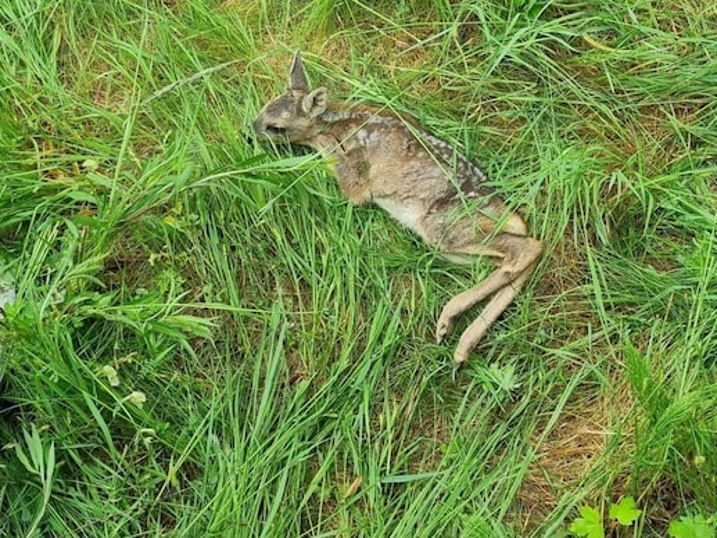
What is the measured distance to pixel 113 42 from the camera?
3292mm

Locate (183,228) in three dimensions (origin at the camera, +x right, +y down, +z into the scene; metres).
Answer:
(-0.58, -0.14, 2.94)

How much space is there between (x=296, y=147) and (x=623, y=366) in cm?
137

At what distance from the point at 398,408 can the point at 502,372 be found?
13.9 inches

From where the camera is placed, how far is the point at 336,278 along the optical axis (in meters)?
2.89

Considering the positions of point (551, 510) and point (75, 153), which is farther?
point (75, 153)

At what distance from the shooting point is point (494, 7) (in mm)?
3134

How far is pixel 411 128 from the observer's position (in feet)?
9.94

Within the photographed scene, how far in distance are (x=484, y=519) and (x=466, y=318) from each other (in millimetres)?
640

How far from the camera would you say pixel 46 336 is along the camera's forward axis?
8.77 ft

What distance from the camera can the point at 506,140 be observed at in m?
3.04

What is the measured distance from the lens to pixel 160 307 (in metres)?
2.82

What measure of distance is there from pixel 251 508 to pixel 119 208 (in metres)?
1.05

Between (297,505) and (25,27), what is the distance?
200cm

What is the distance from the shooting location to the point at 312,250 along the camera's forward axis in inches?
115

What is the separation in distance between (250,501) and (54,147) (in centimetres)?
144

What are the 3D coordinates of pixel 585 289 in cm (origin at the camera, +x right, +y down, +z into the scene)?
(75, 7, 281)

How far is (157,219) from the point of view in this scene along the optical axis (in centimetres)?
295

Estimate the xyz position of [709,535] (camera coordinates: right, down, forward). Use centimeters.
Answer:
(98, 74, 235)

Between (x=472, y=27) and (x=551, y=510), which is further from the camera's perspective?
(x=472, y=27)
